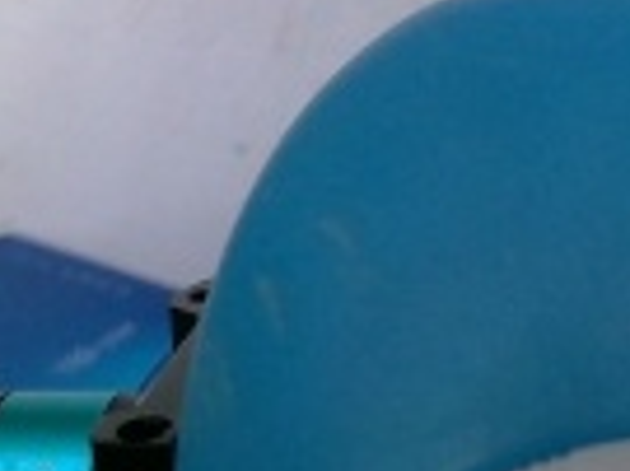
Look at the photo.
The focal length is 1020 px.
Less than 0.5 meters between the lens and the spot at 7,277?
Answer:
Yes.
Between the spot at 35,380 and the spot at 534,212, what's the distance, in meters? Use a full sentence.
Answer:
In the real scene, the spot at 35,380 and the spot at 534,212 are separated by 0.215 meters, point to point.
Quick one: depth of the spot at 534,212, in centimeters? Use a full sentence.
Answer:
The spot at 534,212 lies at roughly 8.2 centimeters from the camera.
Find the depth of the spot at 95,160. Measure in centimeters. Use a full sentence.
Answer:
The estimated depth of the spot at 95,160 from the camera is 39.5 centimeters.
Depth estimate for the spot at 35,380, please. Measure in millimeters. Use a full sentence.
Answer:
The camera is separated from the spot at 35,380 by 273 millimeters.
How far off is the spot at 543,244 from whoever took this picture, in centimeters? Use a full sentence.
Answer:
From the lens, the spot at 543,244 is about 8.1 centimeters away.
